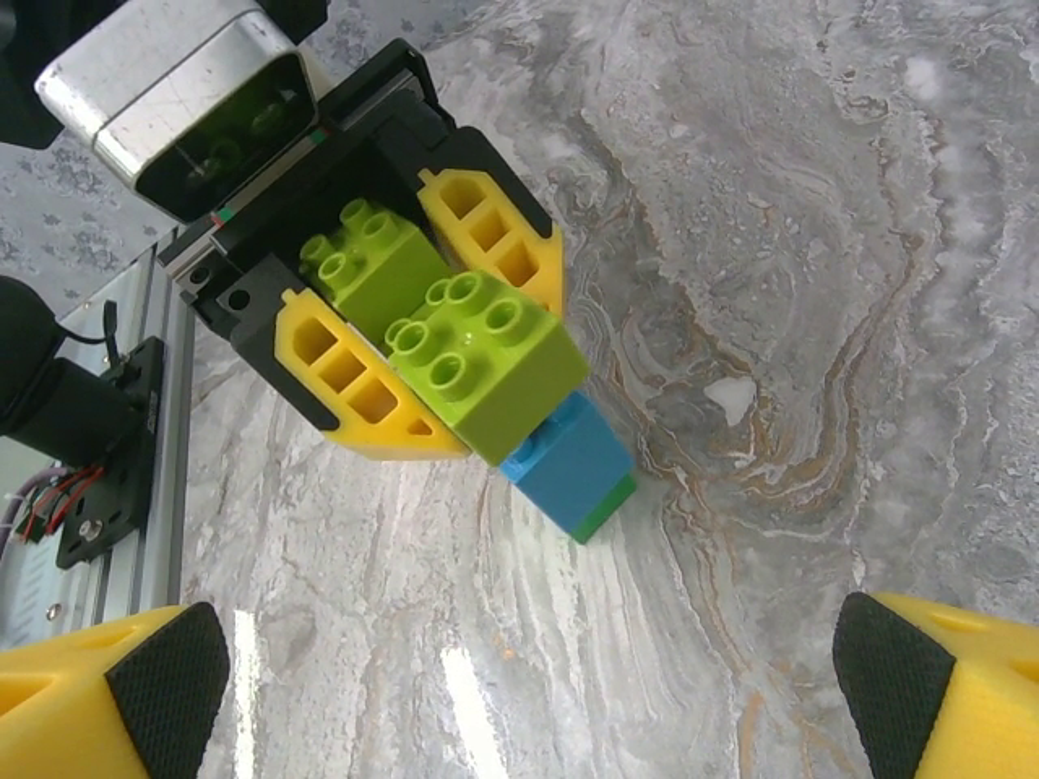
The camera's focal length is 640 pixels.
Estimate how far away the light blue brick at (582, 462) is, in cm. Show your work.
True span ≈ 3.3 cm
Endpoints: (539, 507), (613, 432)
Span in the image = sqrt((613 - 539)^2 + (507 - 432)^2) = 105 px
Distance from the camera = focal length * true span / span in the image = 640 * 3.3 / 105 = 20.1 cm
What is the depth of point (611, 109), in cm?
39.3
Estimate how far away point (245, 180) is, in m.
0.165
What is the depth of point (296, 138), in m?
0.169
